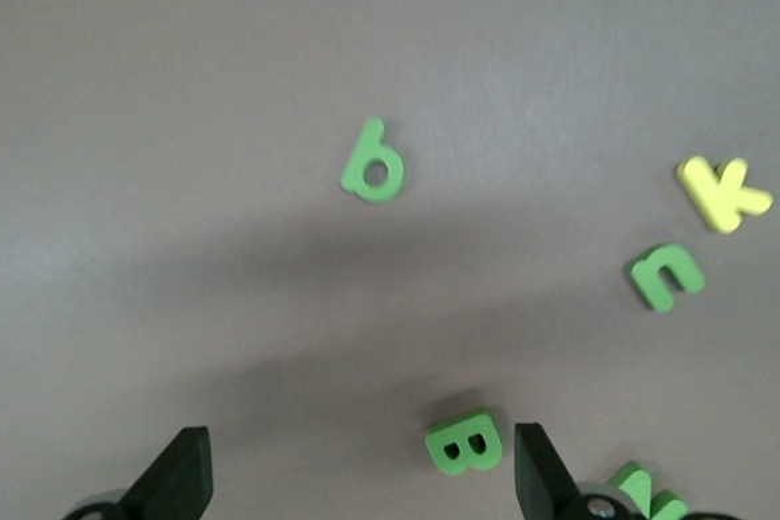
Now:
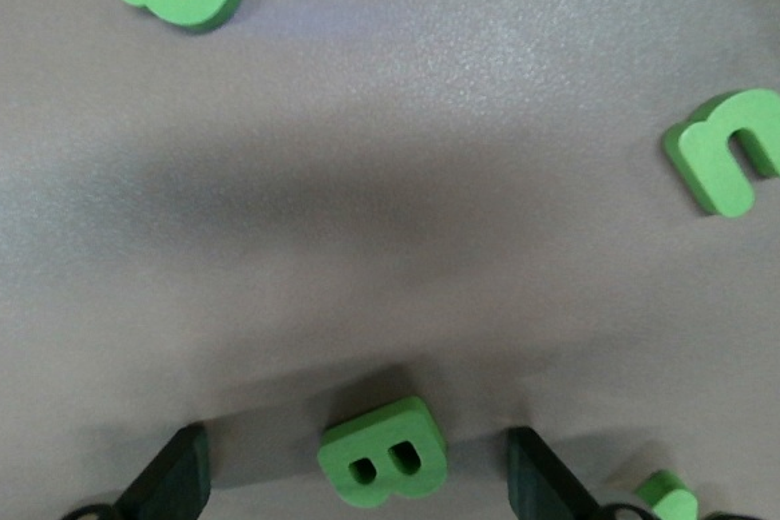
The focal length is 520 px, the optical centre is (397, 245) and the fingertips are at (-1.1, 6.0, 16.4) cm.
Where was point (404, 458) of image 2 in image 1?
[476, 444]
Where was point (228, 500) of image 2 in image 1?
[365, 467]
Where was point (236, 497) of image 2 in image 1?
[371, 465]
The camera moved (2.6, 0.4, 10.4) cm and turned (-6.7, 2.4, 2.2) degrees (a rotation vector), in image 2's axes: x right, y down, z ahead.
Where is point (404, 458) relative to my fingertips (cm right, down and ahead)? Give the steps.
Same point in image 1: (476, 444)
Lens distortion: small
With the camera's turn undone = (476, 444) rotated by (6.7, -2.4, -2.2) degrees = (458, 374)
Parallax in y = 374 − 458 = -84 px
Pixels from centre = 374 − 245 = 129 px
Depth = (focal length × move down − pixels from centre × move ahead) ÷ parallax = (520 × 0.4 − 129 × 10.4) ÷ (-84) = (208 − 1341.6) ÷ (-84) = -1133.6 ÷ (-84) = 13.5 cm
Right of the camera = (x − centre x) × depth ÷ focal length = (404 − 397) × 13.5 ÷ 520 = 0.2 cm
Down from the camera = (y − centre y) × depth ÷ focal length = (458 − 245) × 13.5 ÷ 520 = 5.5 cm
From the fingertips = (right, down, depth) − fingertips = (0.2, 5.5, 13.5) − (-1.1, 6.0, 16.4) = (1.3, -0.5, -2.9) cm
Between the fingers? maybe
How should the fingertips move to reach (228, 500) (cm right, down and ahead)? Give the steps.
Same point in image 1: (365, 467)
Lens distortion: small
With the camera's turn undone = (365, 467) rotated by (6.7, -2.4, -2.2) degrees = (352, 400)
Parallax in x = 352 − 228 = 124 px
Pixels from centre = 352 − 397 = -45 px
Depth = (focal length × move right − pixels from centre × move ahead) ÷ parallax = (520 × 2.6 − (-45) × 10.4) ÷ 124 = (1352 − (-468)) ÷ 124 = 1820 ÷ 124 = 14.7 cm
Right of the camera = (x − centre x) × depth ÷ focal length = (228 − 397) × 14.7 ÷ 520 = -4.8 cm
Down from the camera = (y − centre y) × depth ÷ focal length = (500 − 245) × 14.7 ÷ 520 = 7.2 cm
From the fingertips = (right, down, depth) − fingertips = (-4.8, 7.2, 14.7) − (-1.1, 6.0, 16.4) = (-3.7, 1.2, -1.7) cm
Between the fingers? maybe
